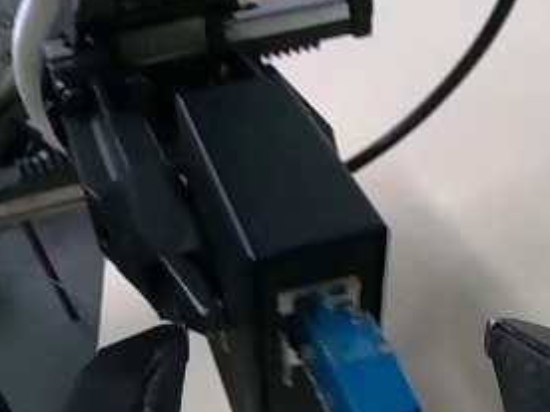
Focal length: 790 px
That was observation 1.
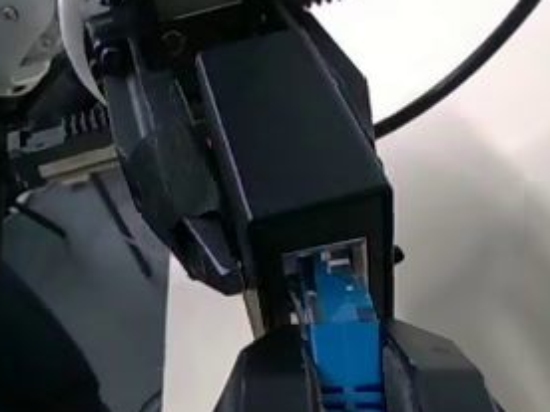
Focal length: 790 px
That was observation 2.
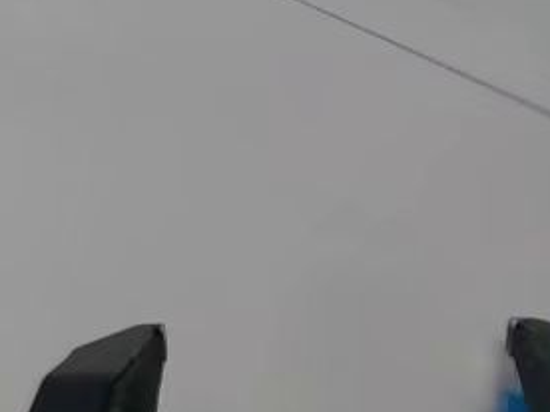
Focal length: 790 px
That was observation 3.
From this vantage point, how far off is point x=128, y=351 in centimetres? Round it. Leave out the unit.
8
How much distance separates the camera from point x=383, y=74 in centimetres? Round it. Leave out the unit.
20
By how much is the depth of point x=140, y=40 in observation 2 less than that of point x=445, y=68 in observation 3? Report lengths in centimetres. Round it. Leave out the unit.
6
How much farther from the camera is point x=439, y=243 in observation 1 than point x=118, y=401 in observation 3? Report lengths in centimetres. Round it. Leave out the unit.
21
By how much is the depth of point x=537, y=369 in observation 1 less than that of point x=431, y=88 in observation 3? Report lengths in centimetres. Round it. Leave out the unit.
11
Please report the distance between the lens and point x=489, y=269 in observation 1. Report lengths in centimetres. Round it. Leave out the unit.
27
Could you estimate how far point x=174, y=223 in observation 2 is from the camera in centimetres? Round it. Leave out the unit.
12
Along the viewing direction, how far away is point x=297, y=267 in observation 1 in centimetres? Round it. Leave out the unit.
10
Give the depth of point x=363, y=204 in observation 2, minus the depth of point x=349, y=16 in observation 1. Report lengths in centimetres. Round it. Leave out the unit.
-7
